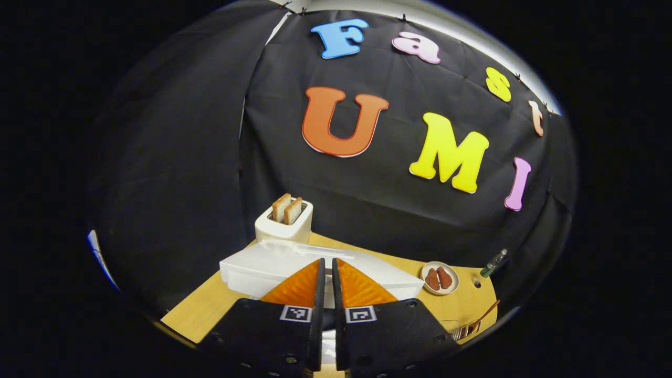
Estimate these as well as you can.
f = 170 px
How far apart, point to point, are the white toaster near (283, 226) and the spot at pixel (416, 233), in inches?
21.4 inches

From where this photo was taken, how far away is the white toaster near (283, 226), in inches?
16.3 inches

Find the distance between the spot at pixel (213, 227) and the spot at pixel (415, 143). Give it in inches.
35.7 inches

